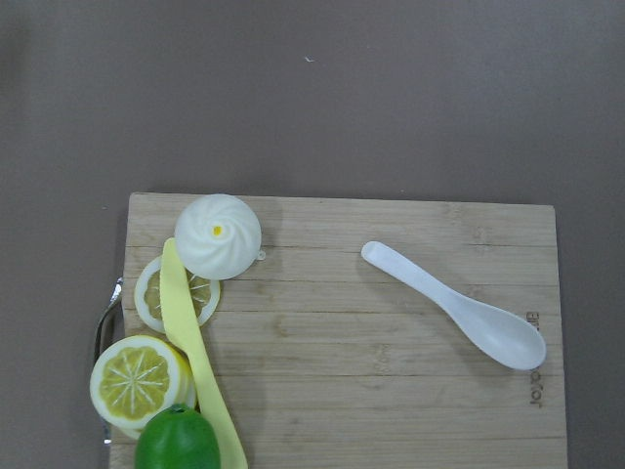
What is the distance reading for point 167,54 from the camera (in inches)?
14.57

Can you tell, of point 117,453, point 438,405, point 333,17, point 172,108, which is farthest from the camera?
point 333,17

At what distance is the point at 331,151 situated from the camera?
37.0cm

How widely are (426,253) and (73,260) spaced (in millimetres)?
267

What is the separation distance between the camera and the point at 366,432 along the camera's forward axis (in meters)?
0.328

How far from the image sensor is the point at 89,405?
0.326 meters

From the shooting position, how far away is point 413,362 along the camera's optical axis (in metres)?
0.338

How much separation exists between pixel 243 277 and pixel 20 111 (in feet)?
0.720

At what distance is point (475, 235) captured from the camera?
35.6 cm

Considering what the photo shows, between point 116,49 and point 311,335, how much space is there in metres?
0.276

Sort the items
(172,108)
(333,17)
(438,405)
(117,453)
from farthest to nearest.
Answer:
(333,17) → (172,108) → (438,405) → (117,453)

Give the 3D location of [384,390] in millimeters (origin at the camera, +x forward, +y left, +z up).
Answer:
(333, -52, -112)

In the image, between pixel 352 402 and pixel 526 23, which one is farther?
pixel 526 23

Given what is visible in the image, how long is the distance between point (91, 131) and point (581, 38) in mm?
428

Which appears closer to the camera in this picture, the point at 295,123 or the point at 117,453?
the point at 117,453

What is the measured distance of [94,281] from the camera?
0.339 meters

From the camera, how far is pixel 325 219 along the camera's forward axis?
34.7cm

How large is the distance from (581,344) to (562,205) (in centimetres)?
11.4

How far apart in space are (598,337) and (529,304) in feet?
0.224

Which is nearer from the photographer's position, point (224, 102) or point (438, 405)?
point (438, 405)

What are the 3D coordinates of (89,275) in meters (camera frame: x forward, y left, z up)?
(0.339, 0.167, -0.028)

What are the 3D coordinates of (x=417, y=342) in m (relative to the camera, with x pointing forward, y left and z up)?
(0.341, -0.078, -0.079)

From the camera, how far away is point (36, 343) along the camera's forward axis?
329 mm
